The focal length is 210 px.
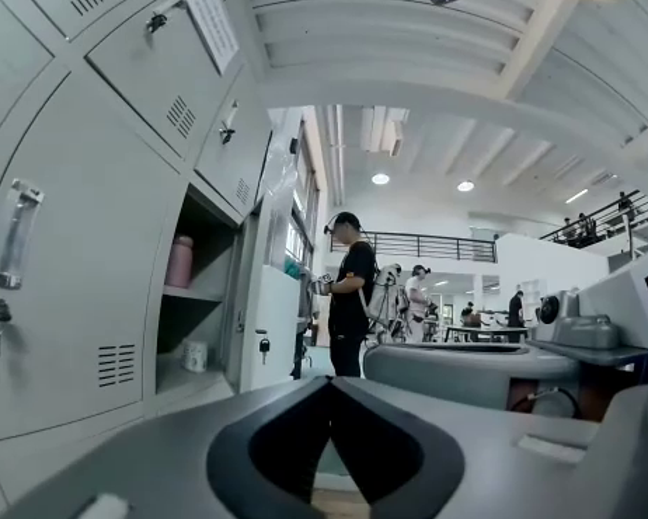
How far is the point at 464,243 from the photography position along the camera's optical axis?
19.290ft

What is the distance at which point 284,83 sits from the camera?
4.314 feet

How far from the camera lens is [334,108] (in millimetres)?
3849

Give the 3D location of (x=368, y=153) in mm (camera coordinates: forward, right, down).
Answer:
(5197, 1133, -2777)

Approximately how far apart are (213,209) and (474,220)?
747.9 cm

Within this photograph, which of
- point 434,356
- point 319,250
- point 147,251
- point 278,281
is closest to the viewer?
point 434,356

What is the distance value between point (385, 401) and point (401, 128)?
5572 millimetres

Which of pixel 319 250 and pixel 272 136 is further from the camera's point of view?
pixel 319 250

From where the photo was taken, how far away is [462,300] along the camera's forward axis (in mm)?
5450

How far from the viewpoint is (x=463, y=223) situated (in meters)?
5.886

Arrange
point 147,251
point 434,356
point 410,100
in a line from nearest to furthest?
1. point 434,356
2. point 147,251
3. point 410,100

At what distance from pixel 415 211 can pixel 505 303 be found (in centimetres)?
386.2

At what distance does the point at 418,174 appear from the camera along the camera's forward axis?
595.8cm

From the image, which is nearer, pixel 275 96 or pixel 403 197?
pixel 275 96

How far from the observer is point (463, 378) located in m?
0.068

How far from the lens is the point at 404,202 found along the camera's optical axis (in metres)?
6.144

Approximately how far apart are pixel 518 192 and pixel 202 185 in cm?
831.0

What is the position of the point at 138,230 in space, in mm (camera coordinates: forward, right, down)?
(276, -294, -50)

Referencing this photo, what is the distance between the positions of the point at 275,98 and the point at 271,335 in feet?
5.558

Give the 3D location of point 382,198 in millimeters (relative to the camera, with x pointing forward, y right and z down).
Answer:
(6250, 1764, -1880)

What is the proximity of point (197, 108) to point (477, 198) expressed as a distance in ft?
24.932

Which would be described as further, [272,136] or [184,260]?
[272,136]

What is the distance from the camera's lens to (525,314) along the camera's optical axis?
2.706 meters
